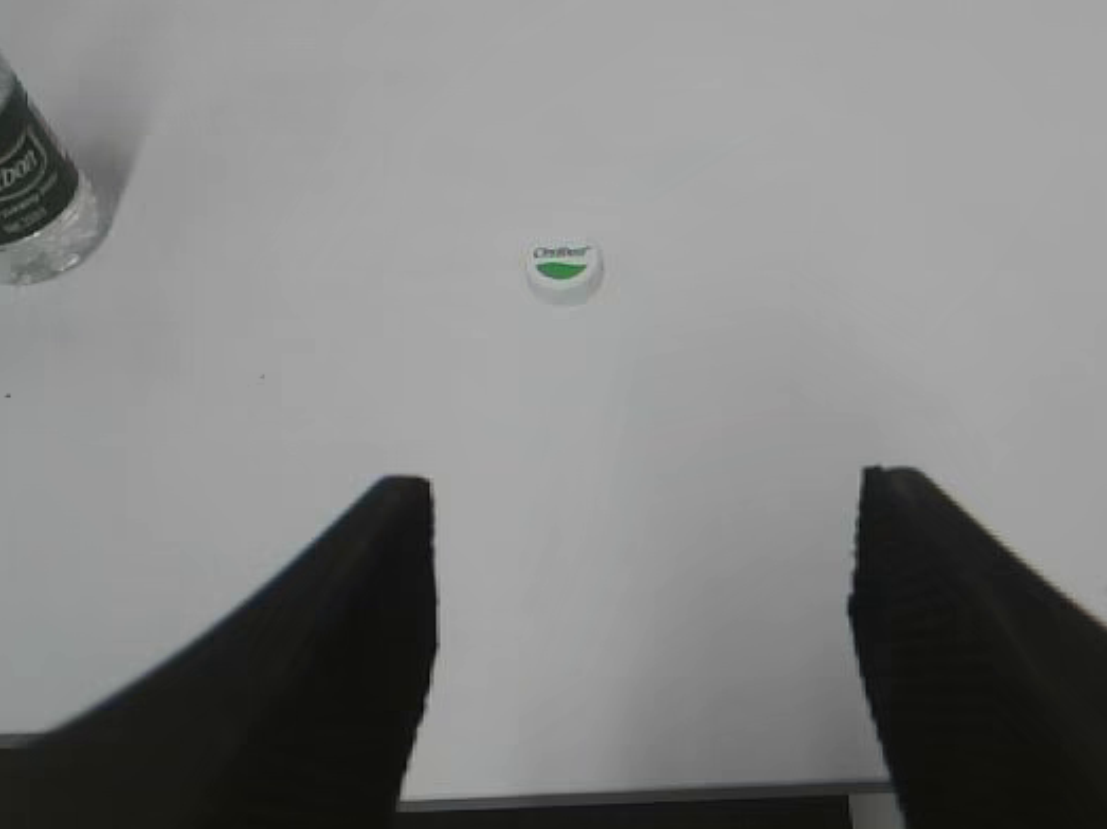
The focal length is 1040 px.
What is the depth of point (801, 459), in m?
0.390
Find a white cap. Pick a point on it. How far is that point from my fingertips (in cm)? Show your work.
Where the fingertips would meet: at (648, 551), depth: about 12.1 cm
White cap: at (561, 265), depth: about 44.1 cm
Forward = object depth - fingertip depth = 44.1 - 12.1 = 32.0 cm
Right of the fingertips: about -4.0 cm
Down from the fingertips: about -5.5 cm
Distance = sqrt(forward^2 + right^2 + down^2) = sqrt(32.0^2 + (-4.0)^2 + (-5.5)^2) = 32.7 cm
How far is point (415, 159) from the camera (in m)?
0.486
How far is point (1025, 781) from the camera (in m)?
0.074
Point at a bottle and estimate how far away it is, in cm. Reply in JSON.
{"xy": [41, 212], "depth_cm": 43.6}
